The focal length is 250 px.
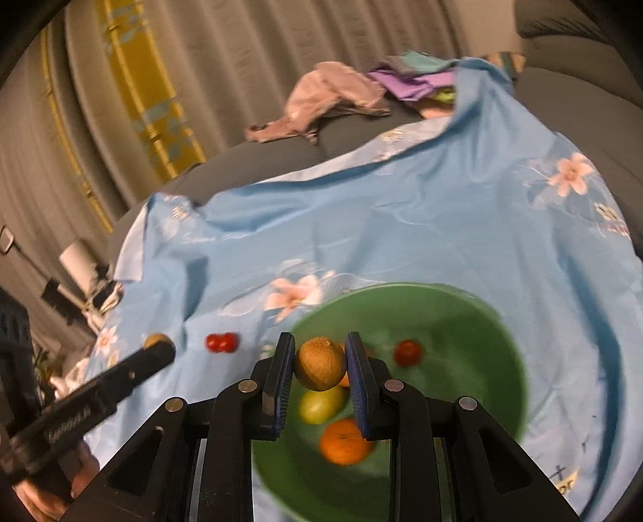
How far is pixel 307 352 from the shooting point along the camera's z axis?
10.8 cm

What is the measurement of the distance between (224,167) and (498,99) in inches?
28.28

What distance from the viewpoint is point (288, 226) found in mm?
544

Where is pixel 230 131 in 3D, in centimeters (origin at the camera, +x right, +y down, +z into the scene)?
(-36.5, -58.3, 82.9)

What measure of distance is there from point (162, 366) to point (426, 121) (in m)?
0.62

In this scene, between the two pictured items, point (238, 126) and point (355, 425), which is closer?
point (355, 425)

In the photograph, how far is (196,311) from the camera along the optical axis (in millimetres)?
387

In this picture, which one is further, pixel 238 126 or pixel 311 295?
pixel 238 126

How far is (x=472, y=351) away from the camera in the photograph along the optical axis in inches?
6.94

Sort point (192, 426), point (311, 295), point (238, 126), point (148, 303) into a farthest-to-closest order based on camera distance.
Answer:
point (238, 126)
point (148, 303)
point (311, 295)
point (192, 426)

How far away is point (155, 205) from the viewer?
1.828 feet

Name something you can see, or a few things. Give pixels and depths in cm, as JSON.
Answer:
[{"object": "green bowl", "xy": [474, 321], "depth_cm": 16.9}]

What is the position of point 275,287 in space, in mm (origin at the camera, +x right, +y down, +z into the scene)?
(-64, 17, 344)

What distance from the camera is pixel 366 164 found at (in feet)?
1.69

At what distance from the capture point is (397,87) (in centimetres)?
43.8

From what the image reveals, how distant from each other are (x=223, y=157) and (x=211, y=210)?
175mm

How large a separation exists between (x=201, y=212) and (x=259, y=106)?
575 mm

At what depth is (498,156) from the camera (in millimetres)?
398
